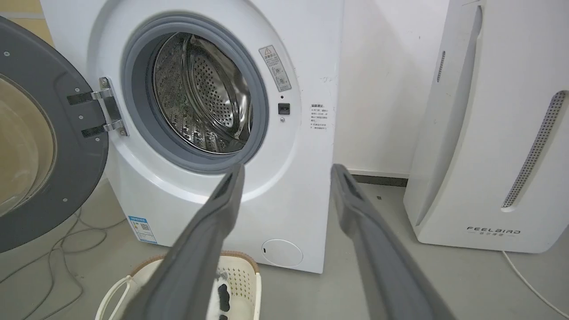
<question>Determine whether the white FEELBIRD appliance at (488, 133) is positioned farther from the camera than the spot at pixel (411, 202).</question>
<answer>No</answer>
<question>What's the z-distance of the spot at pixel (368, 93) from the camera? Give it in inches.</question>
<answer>32.0 in</answer>
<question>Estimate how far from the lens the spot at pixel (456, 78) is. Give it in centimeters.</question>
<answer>49.2 cm</answer>
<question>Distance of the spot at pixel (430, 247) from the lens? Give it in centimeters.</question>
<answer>68.0 cm</answer>
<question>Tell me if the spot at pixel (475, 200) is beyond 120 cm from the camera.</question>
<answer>No</answer>
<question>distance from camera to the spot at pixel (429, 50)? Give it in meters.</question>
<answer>0.711 m</answer>
